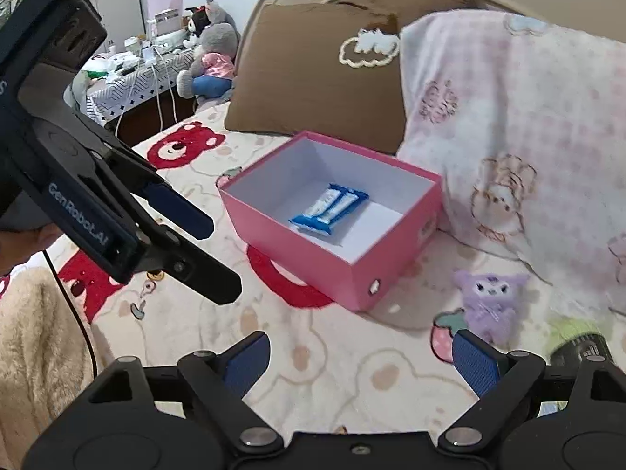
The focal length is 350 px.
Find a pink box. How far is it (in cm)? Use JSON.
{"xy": [363, 257], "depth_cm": 39.1}
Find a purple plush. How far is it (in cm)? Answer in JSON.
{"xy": [491, 303], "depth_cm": 41.2}
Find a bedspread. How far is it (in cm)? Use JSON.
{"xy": [316, 355], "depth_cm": 42.3}
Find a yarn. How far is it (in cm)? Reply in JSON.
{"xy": [570, 334], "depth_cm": 34.6}
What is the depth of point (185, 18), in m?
1.29
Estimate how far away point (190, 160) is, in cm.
79.5
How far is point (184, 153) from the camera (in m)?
0.82
